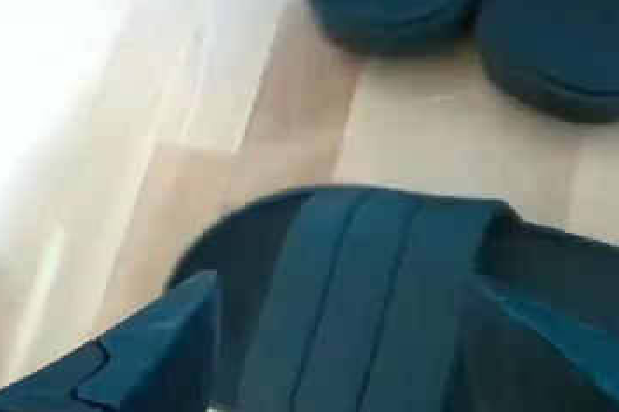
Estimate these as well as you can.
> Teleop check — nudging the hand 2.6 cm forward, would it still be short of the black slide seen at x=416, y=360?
Yep
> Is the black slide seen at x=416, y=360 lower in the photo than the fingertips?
Yep
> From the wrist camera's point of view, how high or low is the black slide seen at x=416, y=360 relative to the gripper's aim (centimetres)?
down by 4.7
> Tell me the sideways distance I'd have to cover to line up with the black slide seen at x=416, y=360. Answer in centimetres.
right by 2.7
